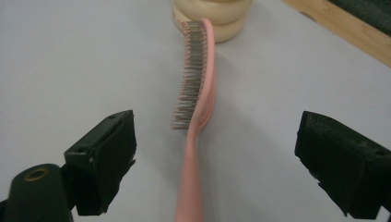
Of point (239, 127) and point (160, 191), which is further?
point (239, 127)

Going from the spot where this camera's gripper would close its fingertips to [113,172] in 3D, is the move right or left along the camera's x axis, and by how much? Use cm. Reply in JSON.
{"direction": "left", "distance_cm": 3.9}

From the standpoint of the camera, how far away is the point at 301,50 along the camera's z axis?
0.285 metres

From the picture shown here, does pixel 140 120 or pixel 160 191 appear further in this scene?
pixel 140 120

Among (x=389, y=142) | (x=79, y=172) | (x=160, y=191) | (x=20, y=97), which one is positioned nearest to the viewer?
(x=79, y=172)

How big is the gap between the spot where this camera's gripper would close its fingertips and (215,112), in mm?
123

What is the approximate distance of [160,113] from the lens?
0.749ft

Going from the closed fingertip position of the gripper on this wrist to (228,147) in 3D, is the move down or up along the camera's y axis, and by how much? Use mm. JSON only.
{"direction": "down", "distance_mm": 31}

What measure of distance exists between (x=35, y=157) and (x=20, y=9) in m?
0.208

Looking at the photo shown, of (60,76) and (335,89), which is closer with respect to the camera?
(60,76)

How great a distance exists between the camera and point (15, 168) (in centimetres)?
19.3

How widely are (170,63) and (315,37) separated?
221 millimetres

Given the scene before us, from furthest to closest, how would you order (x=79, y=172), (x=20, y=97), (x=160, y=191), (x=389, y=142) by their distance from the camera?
(x=389, y=142) > (x=20, y=97) > (x=160, y=191) > (x=79, y=172)

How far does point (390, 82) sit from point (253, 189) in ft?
0.834

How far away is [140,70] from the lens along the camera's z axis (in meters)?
0.248

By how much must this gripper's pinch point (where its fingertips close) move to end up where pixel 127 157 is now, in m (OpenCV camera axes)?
(-0.038, 0.011, -0.027)

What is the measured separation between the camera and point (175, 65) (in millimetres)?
255

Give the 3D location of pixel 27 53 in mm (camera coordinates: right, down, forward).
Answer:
(-204, -70, 242)

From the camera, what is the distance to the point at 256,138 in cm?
22.7

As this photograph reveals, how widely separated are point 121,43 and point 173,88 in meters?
0.096

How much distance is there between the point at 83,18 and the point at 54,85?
4.13 inches

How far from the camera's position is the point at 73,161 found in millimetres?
63

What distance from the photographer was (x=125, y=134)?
85 mm

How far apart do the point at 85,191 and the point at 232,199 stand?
0.541 ft

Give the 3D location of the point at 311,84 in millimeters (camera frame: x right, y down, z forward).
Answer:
(154, -35, 263)

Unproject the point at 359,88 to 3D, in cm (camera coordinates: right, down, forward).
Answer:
(22.2, -3.1, 26.8)

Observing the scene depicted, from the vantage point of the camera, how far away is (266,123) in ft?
0.772
